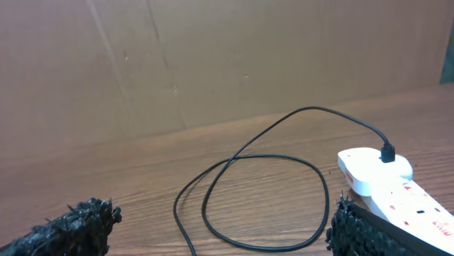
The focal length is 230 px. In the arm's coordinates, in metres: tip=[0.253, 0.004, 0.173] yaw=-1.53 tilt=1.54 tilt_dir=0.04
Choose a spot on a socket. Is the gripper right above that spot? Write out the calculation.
Socket: pixel (390, 188)
Going straight down, the gripper lands: below the picture
Offset right in the picture ≈ 0.173 m
Offset up in the picture ≈ 0.147 m
Picture right, in the arm's axes = (cos(yaw), sin(yaw)) = (cos(-1.53), sin(-1.53)) = (0.041, -0.999)
Picture up, in the arm's axes = (-sin(yaw), cos(yaw)) = (0.999, 0.041)
Move = offset right × picture right + offset up × picture up = 0.173 × (0.041, -0.999) + 0.147 × (0.999, 0.041) = (0.154, -0.167) m
Goal = tip + move = (0.253, 0.004) + (0.154, -0.167) = (0.407, -0.163) m
Distance to move = √(0.154² + (-0.167)²) = 0.227 m
Lined up (within 0.02 m)? 0.227 ≥ 0.02, so no
